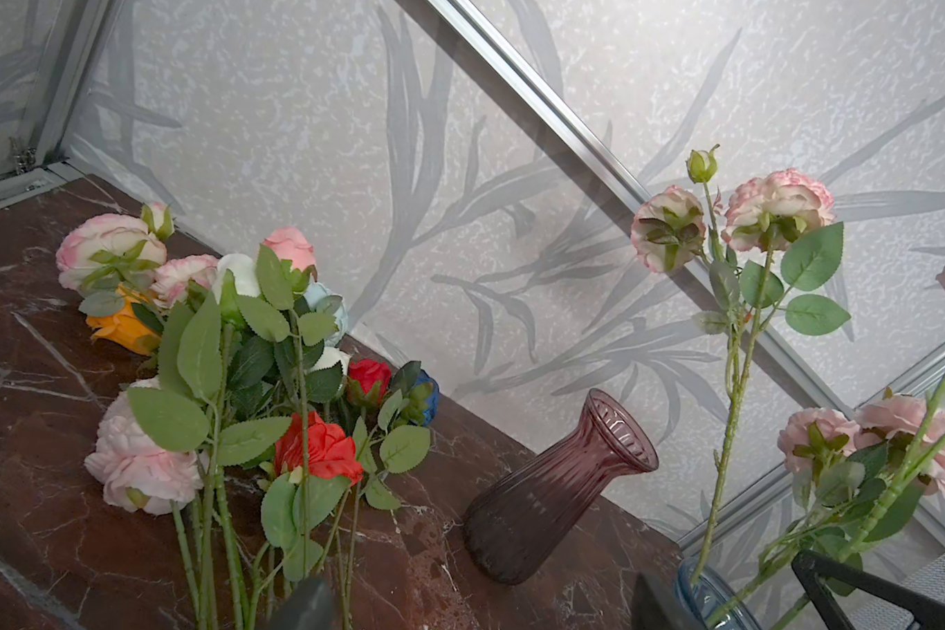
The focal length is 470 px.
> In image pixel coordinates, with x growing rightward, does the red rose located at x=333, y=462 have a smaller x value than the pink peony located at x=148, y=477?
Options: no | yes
no
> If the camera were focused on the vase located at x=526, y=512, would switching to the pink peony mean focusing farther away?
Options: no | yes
no
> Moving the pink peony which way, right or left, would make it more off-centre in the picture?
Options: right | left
left
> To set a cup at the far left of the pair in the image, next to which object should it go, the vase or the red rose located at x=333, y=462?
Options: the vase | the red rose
the red rose
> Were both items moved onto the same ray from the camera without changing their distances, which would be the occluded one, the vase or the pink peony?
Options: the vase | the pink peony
the vase
